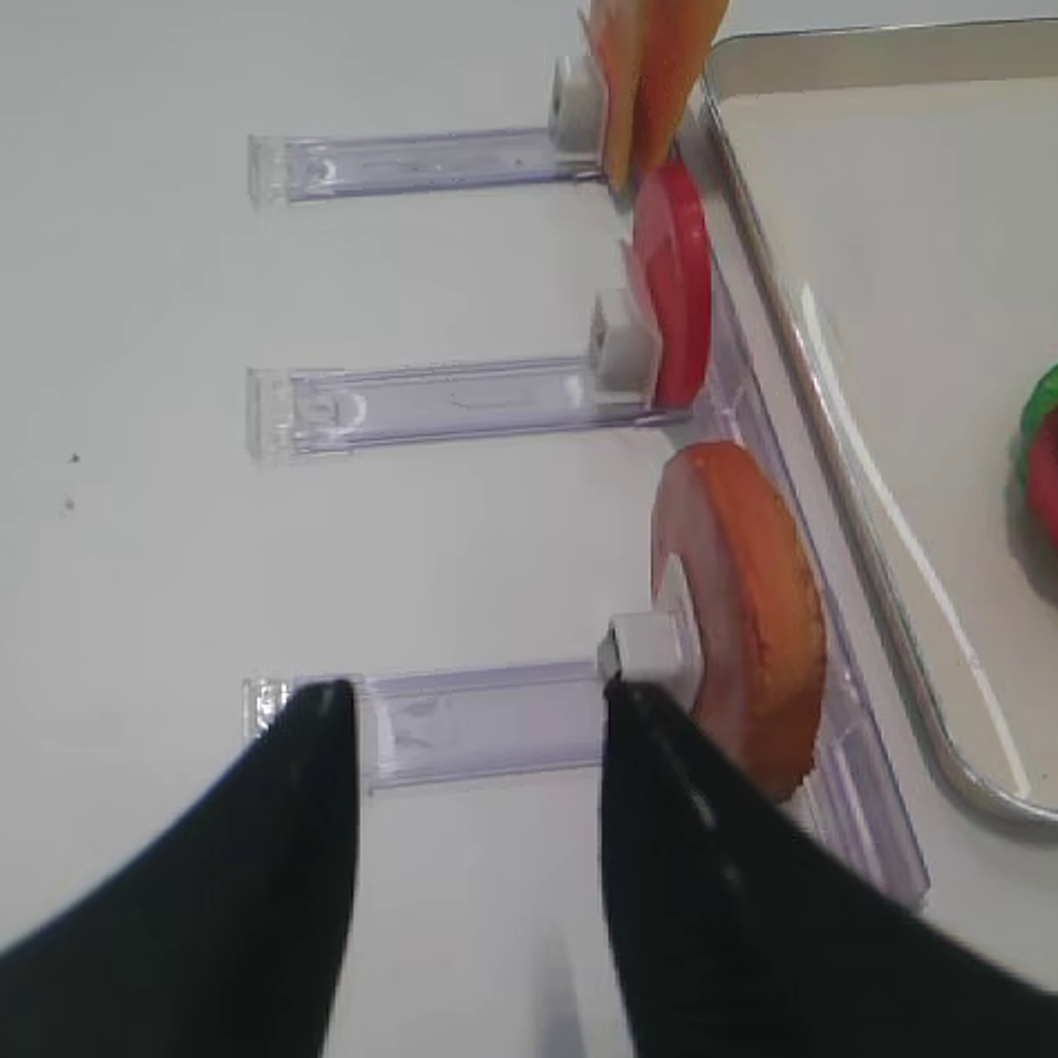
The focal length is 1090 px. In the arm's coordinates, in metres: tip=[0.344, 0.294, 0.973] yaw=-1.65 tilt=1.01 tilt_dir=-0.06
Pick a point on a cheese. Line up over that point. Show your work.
Cheese: at (652, 52)
Going straight down, the gripper lands at: (505, 1049)
Gap right in the picture ≈ 0.069 m
Gap up in the picture ≈ 0.336 m
Picture right, in the arm's axes = (cos(yaw), sin(yaw)) = (cos(-1.65), sin(-1.65)) = (-0.079, -0.997)
Picture up, in the arm's axes = (-sin(yaw), cos(yaw)) = (0.997, -0.079)
Move = gap right × picture right + gap up × picture up = 0.069 × (-0.079, -0.997) + 0.336 × (0.997, -0.079) = (0.330, -0.095) m
Target = tip + move = (0.344, 0.294) + (0.330, -0.095) = (0.674, 0.199) m
Length of the move = √(0.330² + (-0.095)²) = 0.343 m
Lined up before the move (within 0.02 m)? 0.343 ≥ 0.02, so no
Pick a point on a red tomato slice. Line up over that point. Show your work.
Red tomato slice: at (669, 287)
Going straight down, the gripper lands at: (505, 1049)
Gap right in the picture ≈ 0.061 m
Gap up in the picture ≈ 0.212 m
Picture right, in the arm's axes = (cos(yaw), sin(yaw)) = (cos(-1.65), sin(-1.65)) = (-0.079, -0.997)
Picture up, in the arm's axes = (-sin(yaw), cos(yaw)) = (0.997, -0.079)
Move = gap right × picture right + gap up × picture up = 0.061 × (-0.079, -0.997) + 0.212 × (0.997, -0.079) = (0.207, -0.078) m
Target = tip + move = (0.344, 0.294) + (0.207, -0.078) = (0.551, 0.216) m
Length of the move = √(0.207² + (-0.078)²) = 0.221 m
Lined up before the move (within 0.02 m)? 0.221 ≥ 0.02, so no
